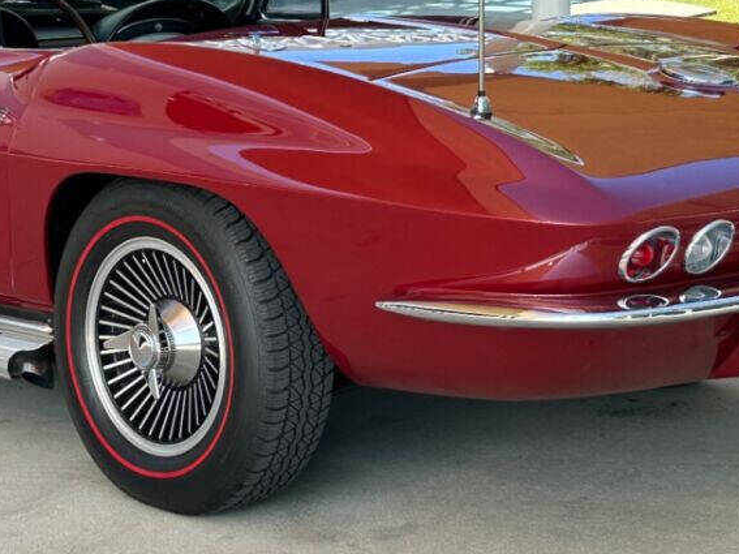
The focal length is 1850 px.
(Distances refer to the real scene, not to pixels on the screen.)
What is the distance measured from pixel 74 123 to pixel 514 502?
124 centimetres

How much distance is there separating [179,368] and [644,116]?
42.7 inches

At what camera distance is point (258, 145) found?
3.59m

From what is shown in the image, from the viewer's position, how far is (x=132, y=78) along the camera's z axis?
3.87m

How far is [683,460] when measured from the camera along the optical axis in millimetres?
4266

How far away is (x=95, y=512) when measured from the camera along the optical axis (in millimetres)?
3908

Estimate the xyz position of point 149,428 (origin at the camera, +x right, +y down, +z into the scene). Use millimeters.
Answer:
(-469, 322, 3930)

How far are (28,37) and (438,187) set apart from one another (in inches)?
63.6

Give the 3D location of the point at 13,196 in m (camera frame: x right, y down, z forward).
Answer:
(-0.79, -0.18, 4.05)

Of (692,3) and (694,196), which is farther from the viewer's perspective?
(692,3)

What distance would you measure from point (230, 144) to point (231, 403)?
0.52 metres

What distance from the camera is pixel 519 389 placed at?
3.45 meters

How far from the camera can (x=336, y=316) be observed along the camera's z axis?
3.55 metres

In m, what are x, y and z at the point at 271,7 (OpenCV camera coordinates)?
(-0.27, -0.75, 5.14)

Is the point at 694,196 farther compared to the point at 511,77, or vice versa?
the point at 511,77

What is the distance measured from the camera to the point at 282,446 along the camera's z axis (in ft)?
12.2

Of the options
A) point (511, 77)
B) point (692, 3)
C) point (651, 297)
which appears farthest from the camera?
point (692, 3)

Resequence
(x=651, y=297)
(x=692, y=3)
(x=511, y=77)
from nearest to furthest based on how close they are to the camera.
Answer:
1. (x=651, y=297)
2. (x=511, y=77)
3. (x=692, y=3)

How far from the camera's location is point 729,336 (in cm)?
351

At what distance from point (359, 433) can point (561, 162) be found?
127 centimetres

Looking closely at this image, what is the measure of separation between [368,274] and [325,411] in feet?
1.34

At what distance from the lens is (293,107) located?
3630 mm

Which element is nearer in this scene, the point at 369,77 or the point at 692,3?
the point at 369,77
